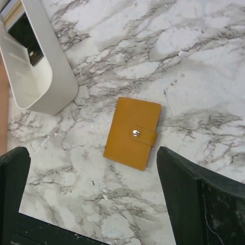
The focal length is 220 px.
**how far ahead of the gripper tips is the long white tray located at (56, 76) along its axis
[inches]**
Roughly 8.7 in

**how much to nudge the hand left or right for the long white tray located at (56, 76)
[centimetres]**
Left: 6.8 cm

